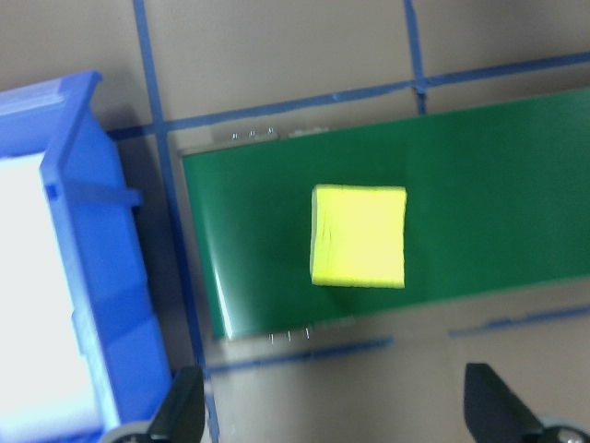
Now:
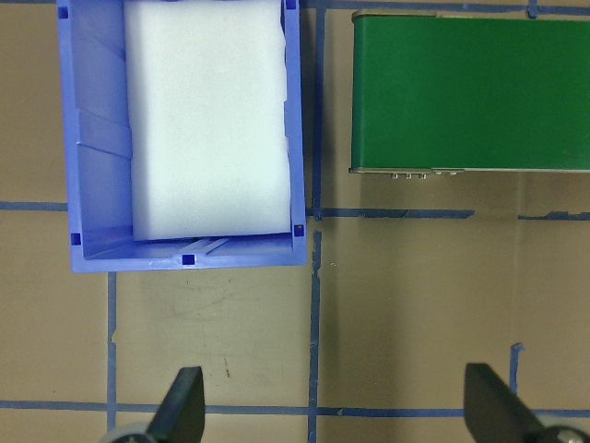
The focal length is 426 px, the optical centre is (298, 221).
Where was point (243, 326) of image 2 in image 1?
out of view
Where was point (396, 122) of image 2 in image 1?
[252, 276]
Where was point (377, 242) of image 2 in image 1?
[283, 393]
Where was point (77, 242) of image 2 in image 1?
out of view
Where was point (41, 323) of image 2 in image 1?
out of view
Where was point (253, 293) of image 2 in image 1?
out of view
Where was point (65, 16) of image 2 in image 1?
out of view
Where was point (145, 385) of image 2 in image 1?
out of view
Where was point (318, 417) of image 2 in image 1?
out of view
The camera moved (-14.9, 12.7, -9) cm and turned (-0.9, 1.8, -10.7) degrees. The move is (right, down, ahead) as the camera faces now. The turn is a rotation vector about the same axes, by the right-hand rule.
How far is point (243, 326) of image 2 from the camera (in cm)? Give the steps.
In image 1: out of view, so can't triangulate
Depth by eye ≈ 50.5 cm
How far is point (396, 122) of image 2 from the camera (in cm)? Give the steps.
In image 1: (252, 276)
Lens distortion: small
Without the rotation = (252, 276) rotated by (0.9, -1.8, 10.7) degrees = (230, 259)
Disparity in x = 230 - 396 = -166 px
Pixels from centre = 230 - 298 = -68 px
Depth = (focal length * move right - pixels from centre * move ahead) / disparity = (426 * (-14.9) - (-68) * (-9)) / (-166) = (-6347.4 - 612) / (-166) = -6959.4 / (-166) = 41.9 cm
